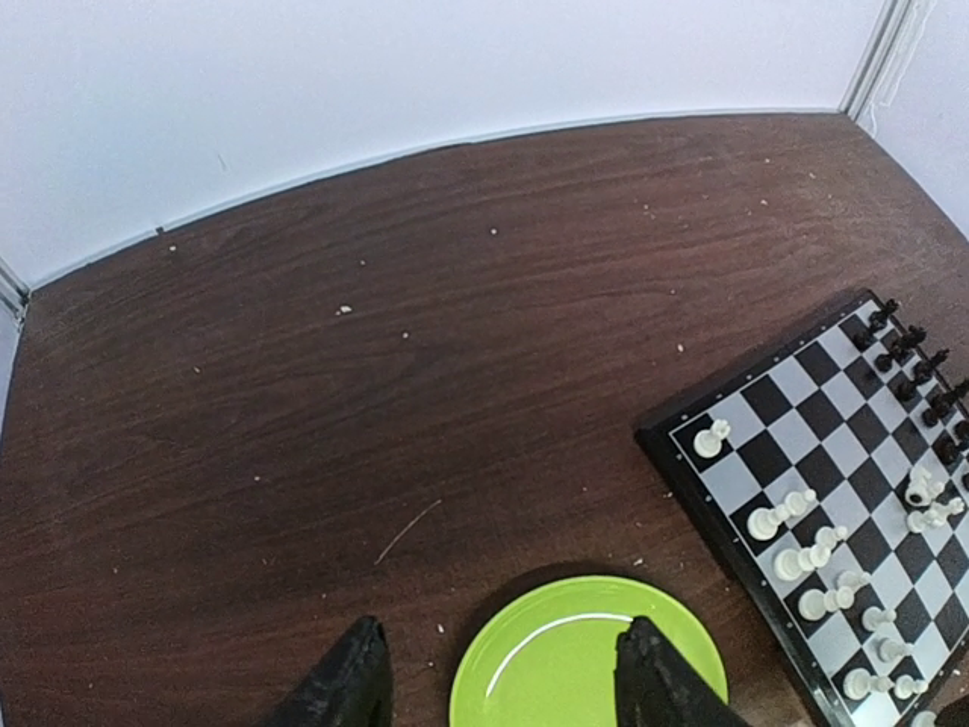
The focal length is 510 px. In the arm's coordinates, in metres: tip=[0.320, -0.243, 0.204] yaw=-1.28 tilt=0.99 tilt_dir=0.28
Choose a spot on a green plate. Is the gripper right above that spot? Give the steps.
Green plate: pixel (536, 670)
Going straight down, the gripper lands at: (495, 656)
Offset right in the picture ≈ 0.023 m
Offset up in the picture ≈ -0.008 m
Picture right, in the arm's axes = (cos(yaw), sin(yaw)) = (cos(-1.28), sin(-1.28)) = (0.287, -0.958)
Picture up, in the arm's axes = (-sin(yaw), cos(yaw)) = (0.958, 0.287)
Move = offset right × picture right + offset up × picture up = 0.023 × (0.287, -0.958) + (-0.008) × (0.958, 0.287) = (-0.001, -0.024) m
Target = tip + move = (0.320, -0.243) + (-0.001, -0.024) = (0.319, -0.267) m
Distance to move = √((-0.001)² + (-0.024)²) = 0.024 m
Lined up (within 0.02 m)? 0.024 ≥ 0.02, so no
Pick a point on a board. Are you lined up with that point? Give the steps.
Board: pixel (819, 423)
Going straight down, the gripper lands at: (495, 656)
Offset right in the picture ≈ 0.227 m
Offset up in the picture ≈ 0.135 m
Picture right, in the arm's axes = (cos(yaw), sin(yaw)) = (cos(-1.28), sin(-1.28)) = (0.287, -0.958)
Picture up, in the arm's axes = (-sin(yaw), cos(yaw)) = (0.958, 0.287)
Move = offset right × picture right + offset up × picture up = 0.227 × (0.287, -0.958) + 0.135 × (0.958, 0.287) = (0.194, -0.179) m
Target = tip + move = (0.320, -0.243) + (0.194, -0.179) = (0.514, -0.422) m
Distance to move = √(0.194² + (-0.179)²) = 0.264 m
Lined up (within 0.02 m)? 0.264 ≥ 0.02, so no
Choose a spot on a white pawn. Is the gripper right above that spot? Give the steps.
White pawn: pixel (707, 443)
Going straight down, the gripper lands at: (495, 656)
Offset right in the picture ≈ 0.132 m
Offset up in the picture ≈ 0.121 m
Picture right, in the arm's axes = (cos(yaw), sin(yaw)) = (cos(-1.28), sin(-1.28)) = (0.287, -0.958)
Picture up, in the arm's axes = (-sin(yaw), cos(yaw)) = (0.958, 0.287)
Move = offset right × picture right + offset up × picture up = 0.132 × (0.287, -0.958) + 0.121 × (0.958, 0.287) = (0.154, -0.092) m
Target = tip + move = (0.320, -0.243) + (0.154, -0.092) = (0.474, -0.335) m
Distance to move = √(0.154² + (-0.092)²) = 0.179 m
Lined up (within 0.02 m)? 0.179 ≥ 0.02, so no
